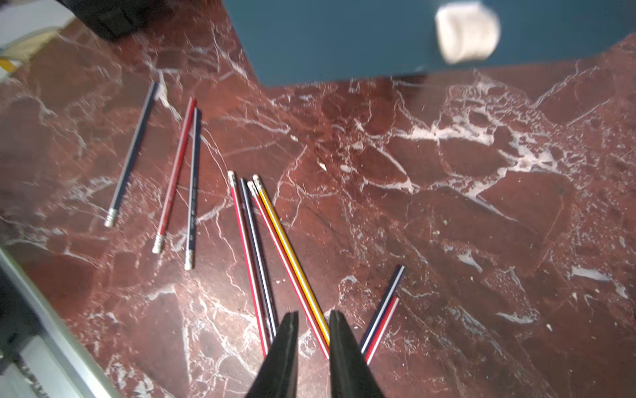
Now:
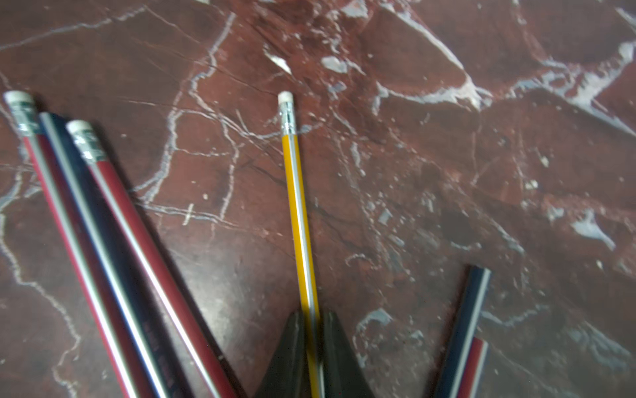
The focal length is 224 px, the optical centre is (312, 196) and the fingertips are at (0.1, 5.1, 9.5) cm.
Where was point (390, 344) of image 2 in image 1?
[355, 292]
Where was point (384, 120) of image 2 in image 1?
[365, 194]
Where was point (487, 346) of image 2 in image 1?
[398, 300]
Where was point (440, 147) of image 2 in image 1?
[390, 208]
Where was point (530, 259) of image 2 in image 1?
[431, 268]
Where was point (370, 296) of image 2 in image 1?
[348, 269]
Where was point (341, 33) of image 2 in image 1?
[350, 155]
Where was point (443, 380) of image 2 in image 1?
[376, 313]
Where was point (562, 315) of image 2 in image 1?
[446, 299]
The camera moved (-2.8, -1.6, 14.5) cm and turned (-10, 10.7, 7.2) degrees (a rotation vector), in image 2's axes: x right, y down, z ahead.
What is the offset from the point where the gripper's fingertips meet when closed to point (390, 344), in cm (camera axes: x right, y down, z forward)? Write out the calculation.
In image 1: (355, 292)
Lens distortion: small
With the camera's turn undone = (355, 292) rotated by (10, -10.7, -7.2) degrees = (320, 244)
Disparity in y = 244 - 344 = -100 px
Pixels from centre = 244 - 196 = 48 px
Depth = (focal length * move down - pixels from centre * move ahead) / disparity = (224 * (-1.6) - 48 * 14.5) / (-100) = (-358.4 - 696) / (-100) = -1054.4 / (-100) = 10.5 cm
Right of the camera ~ 3.7 cm
Down from the camera ~ 6.5 cm
From the fingertips = (right, down, depth) - fingertips = (3.7, 6.5, 10.5) - (0.1, 5.1, 9.5) = (3.6, 1.4, 1.0) cm
Is that point where the fingertips would close? maybe
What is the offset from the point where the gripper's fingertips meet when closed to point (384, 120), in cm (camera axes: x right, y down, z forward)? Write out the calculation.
In image 1: (365, 194)
Lens distortion: small
With the camera's turn undone = (365, 194) rotated by (10, -10.7, -7.2) degrees = (320, 151)
Disparity in x = 320 - 384 = -64 px
Pixels from centre = 320 - 312 = 8 px
Depth = (focal length * move right - pixels from centre * move ahead) / disparity = (224 * (-2.8) - 8 * 14.5) / (-64) = (-627.2 - 116) / (-64) = -743.2 / (-64) = 11.6 cm
Right of the camera ~ 3.8 cm
Down from the camera ~ -3.6 cm
From the fingertips = (right, down, depth) - fingertips = (3.8, -3.6, 11.6) - (0.1, 5.1, 9.5) = (3.7, -8.7, 2.1) cm
Is that point where the fingertips would close? no
